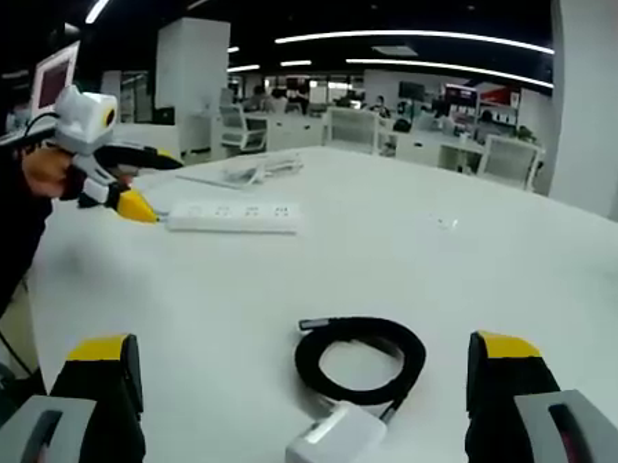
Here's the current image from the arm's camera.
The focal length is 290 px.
How far off is the point at 264,128 from whoever took this picture, in m? Answer in JSON. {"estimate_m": 3.423}
How far off is the point at 531,157 from whoever took this picture, in m? Answer in JSON. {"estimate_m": 1.539}
How far off is the point at 493,104 from whoever took this picture, in m? Answer in JSON. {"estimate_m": 4.237}
How far off is the point at 352,385 from whoever took this picture, in m? Answer in JSON. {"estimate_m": 0.194}
How far off is the point at 527,371 from whoever took this picture, in m? Answer in JSON. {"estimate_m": 0.069}
How far off is the point at 180,426 from whoever took this picture, in m? Answer in JSON. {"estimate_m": 0.148}
quick q: the point at 385,455 under 0.31m from the cam? Answer in JSON. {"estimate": true}
